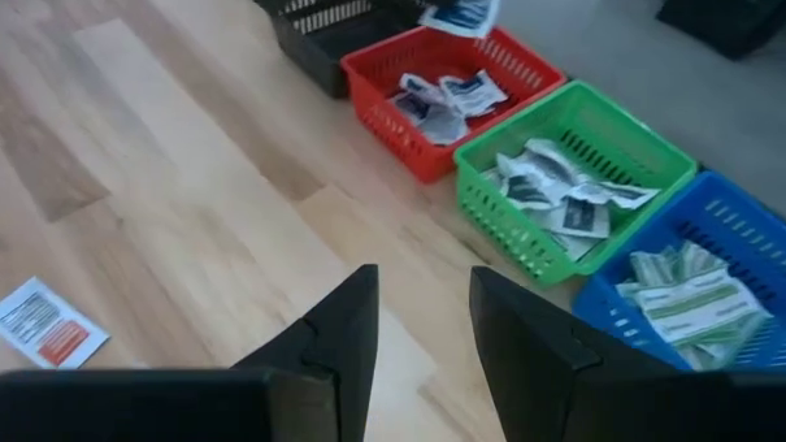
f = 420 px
left or right: gripper position relative to the blue bin near (712, 215) in the image?
a: right b: left
-> b: left
With respect to the picture, does the green bin near (611, 143) head down or up to reach the blue bin near (712, 215)?
a: up b: down
-> b: down
Which way, right or left, must a person slide the green bin near (611, 143) in this image to put it in line with the gripper?
a: left b: right
-> a: left
